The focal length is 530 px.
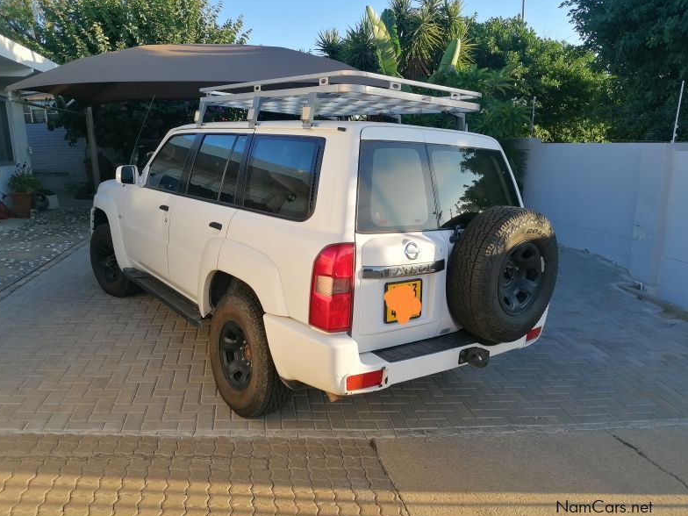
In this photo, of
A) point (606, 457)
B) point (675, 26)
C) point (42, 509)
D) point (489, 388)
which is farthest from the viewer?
point (675, 26)

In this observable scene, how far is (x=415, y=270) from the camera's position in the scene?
3.08 m

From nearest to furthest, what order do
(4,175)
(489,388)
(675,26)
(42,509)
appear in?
(42,509), (489,388), (675,26), (4,175)

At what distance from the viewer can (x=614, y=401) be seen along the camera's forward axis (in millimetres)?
4032

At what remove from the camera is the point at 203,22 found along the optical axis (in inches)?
572

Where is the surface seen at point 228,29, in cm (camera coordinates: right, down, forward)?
(-321, -637, 1490)

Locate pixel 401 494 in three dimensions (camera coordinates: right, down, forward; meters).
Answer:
(0.31, 1.28, 2.90)

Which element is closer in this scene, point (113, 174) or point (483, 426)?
point (483, 426)

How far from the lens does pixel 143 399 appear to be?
3.79 m

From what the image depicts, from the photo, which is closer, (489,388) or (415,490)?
(415,490)

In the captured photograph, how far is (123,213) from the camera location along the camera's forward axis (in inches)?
212

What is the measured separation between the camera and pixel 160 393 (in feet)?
12.8

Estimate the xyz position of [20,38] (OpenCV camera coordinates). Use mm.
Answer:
(-15116, -10276, 25011)

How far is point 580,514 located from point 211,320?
256cm

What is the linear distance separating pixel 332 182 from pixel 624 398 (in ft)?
9.47

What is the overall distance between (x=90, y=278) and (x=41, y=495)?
4.47 meters

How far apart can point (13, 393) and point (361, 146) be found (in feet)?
9.98

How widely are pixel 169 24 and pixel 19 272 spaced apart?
324 inches

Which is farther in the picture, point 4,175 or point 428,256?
point 4,175

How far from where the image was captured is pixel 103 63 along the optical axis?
817 cm

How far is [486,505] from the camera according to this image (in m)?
2.83

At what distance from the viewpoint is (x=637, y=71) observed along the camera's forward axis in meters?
9.29

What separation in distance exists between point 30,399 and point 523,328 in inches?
133
